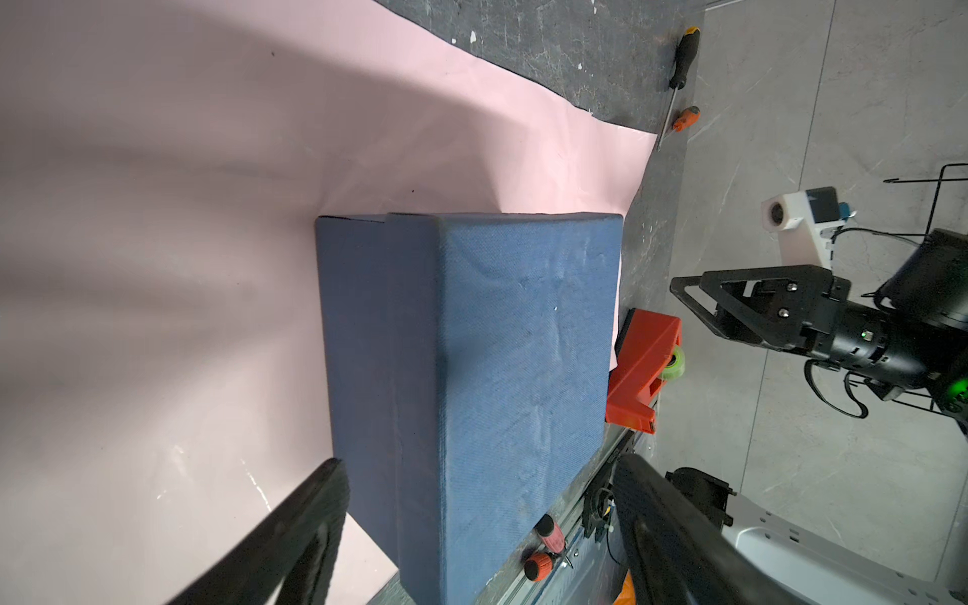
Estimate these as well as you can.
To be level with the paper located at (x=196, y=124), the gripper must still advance 5.3 cm.
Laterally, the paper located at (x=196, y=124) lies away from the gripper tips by 8.6 cm left.
